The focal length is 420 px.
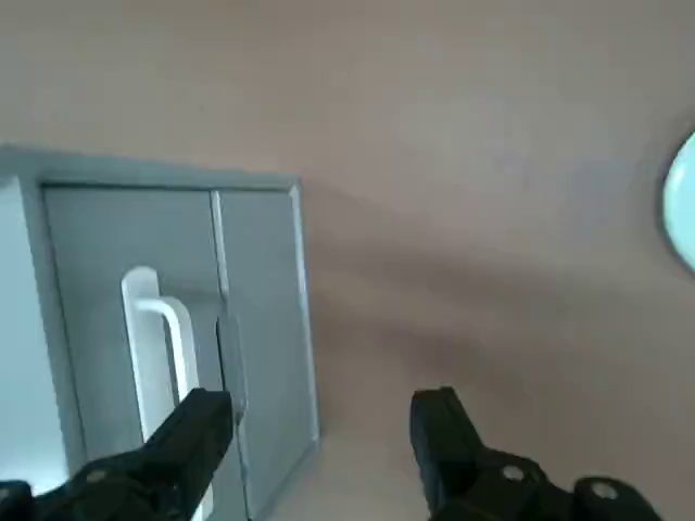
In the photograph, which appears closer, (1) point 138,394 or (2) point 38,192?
(2) point 38,192

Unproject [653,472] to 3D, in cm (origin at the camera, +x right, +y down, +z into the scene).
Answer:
(31.5, 21.7, 43.4)

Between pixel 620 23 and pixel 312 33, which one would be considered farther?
pixel 312 33

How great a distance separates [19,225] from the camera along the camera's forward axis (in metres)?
0.21

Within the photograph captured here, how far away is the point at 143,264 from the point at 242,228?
0.12 m

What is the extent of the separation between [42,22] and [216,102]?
12.05 inches

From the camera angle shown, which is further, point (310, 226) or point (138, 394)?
point (310, 226)

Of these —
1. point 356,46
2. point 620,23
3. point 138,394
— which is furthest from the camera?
point 356,46

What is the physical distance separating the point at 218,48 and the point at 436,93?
27.5 cm

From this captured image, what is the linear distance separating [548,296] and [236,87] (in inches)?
17.19

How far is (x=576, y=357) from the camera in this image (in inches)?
17.34

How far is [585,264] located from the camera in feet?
1.39

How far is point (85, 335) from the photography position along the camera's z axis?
0.24m

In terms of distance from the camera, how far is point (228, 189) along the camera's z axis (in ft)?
1.24

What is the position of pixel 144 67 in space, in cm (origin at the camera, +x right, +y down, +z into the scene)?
(-27.1, -26.0, 54.9)

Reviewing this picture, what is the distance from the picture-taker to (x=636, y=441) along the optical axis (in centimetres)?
43.5

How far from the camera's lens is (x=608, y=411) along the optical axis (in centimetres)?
43.8

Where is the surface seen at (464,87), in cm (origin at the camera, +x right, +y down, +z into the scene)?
(11.8, -18.5, 43.5)

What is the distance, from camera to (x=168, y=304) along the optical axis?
0.898ft

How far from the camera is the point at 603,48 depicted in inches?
15.48

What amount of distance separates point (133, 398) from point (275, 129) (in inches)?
13.61

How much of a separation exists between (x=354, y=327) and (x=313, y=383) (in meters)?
0.09

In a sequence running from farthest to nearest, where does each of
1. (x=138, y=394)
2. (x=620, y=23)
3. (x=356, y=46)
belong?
(x=356, y=46), (x=620, y=23), (x=138, y=394)
